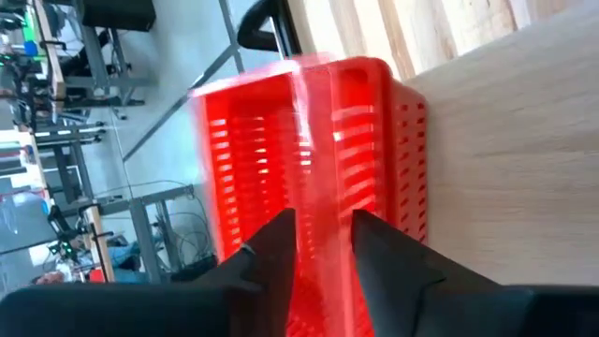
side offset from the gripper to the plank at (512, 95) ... right by 8.3 cm
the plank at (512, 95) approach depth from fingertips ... 4.1 cm
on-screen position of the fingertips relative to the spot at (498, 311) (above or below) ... above
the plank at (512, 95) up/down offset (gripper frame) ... up by 4.2 cm
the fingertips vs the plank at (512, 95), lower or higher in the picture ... lower
